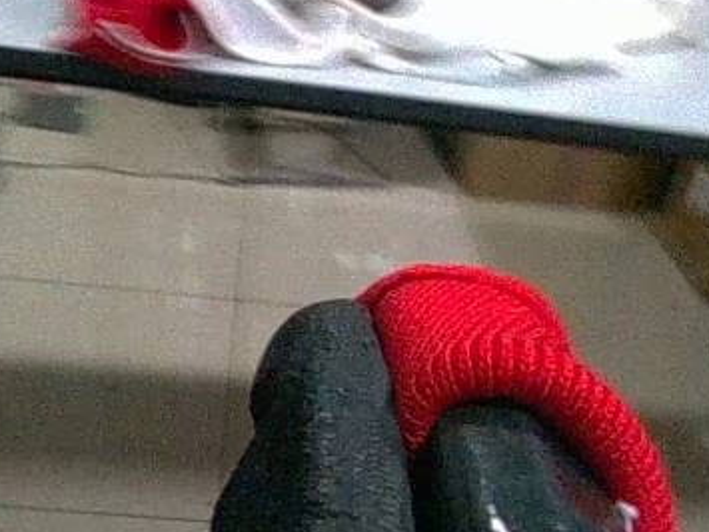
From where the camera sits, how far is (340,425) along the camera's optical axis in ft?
0.207

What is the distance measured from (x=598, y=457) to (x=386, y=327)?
23 mm

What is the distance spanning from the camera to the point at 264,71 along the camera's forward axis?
543 mm

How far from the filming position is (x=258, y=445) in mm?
65

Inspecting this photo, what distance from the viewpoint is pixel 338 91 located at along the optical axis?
547 millimetres

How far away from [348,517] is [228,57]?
529mm

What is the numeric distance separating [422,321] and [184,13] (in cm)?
51.9

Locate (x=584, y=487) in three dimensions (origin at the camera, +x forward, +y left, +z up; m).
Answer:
(0.066, -0.018, -0.018)

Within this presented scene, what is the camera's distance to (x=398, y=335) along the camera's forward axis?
77 mm

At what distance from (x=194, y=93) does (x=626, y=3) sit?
0.480 m

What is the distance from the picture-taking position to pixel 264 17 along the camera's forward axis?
58.1 centimetres

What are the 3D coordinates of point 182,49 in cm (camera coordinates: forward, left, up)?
(53.8, 11.4, 14.4)

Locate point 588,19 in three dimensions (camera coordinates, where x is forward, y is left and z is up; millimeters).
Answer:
(768, -217, 230)

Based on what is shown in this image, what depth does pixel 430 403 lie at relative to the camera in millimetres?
69

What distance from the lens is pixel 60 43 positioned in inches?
20.56

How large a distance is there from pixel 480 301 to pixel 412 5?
558mm

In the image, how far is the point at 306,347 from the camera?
0.245 ft
